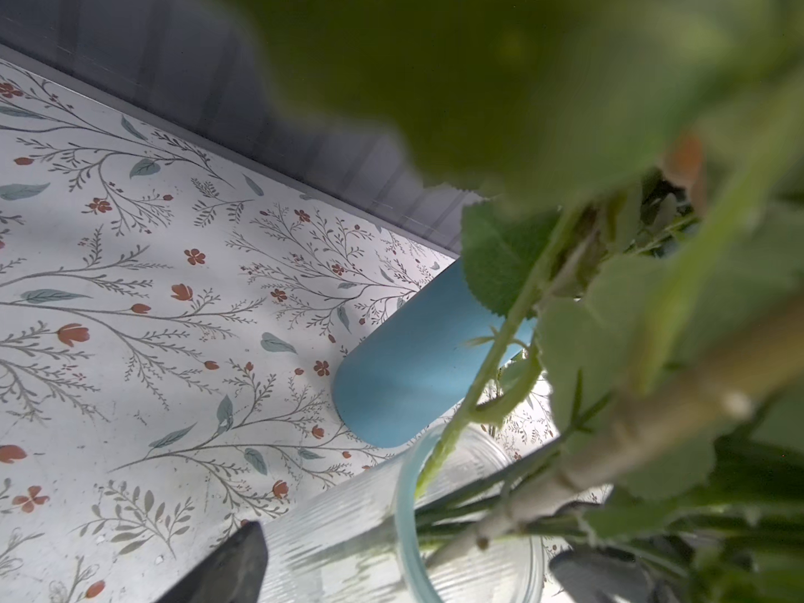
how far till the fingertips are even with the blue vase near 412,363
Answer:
Close to 18.4 cm.
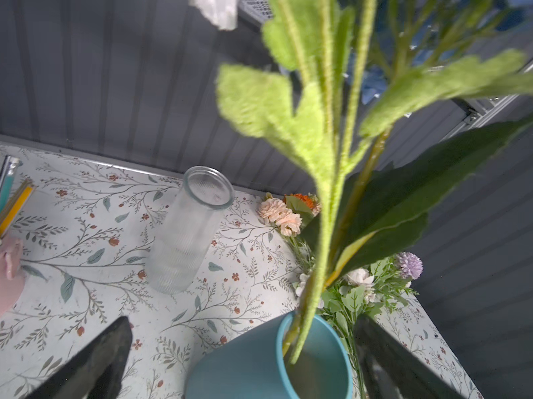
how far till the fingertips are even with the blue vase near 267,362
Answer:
Close to 3.6 cm.
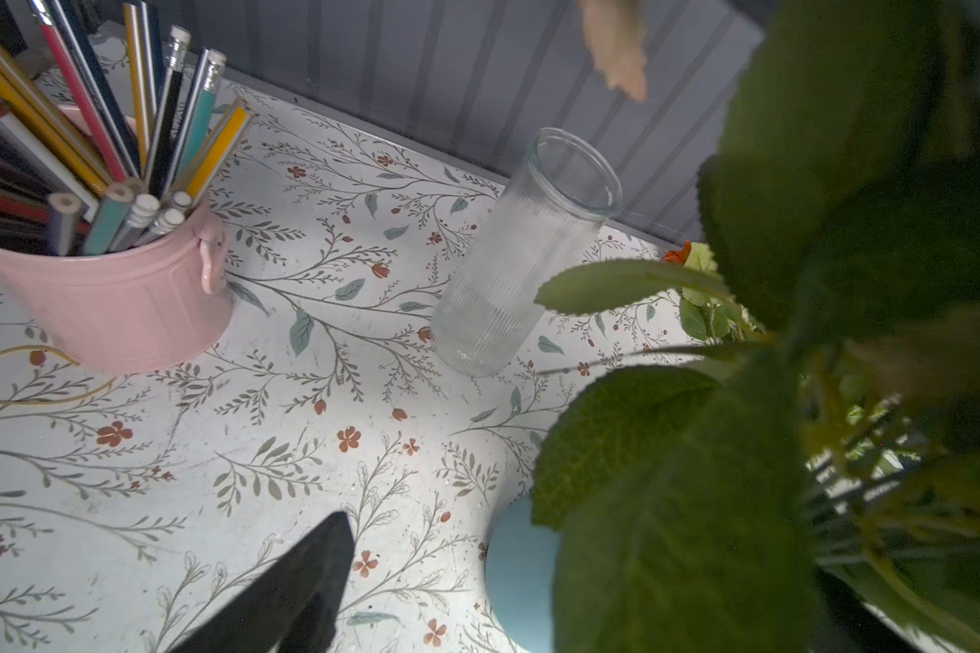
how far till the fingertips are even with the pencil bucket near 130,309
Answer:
Close to 12.4 cm.
